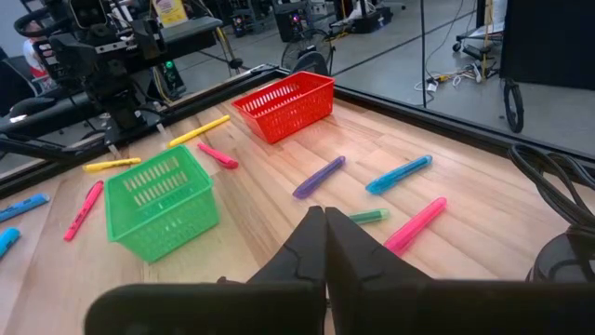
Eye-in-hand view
How far away from the fingertips is the purple marker at 309,186? (in inches) Answer in a sentence.
I estimate 9.8 inches.
If the end effector travels 10 inches straight along where it's pointed, does it stop short of the pink marker at 400,241?
No.
Would a move to the left bring the gripper in line with the pink marker at 400,241?
No.
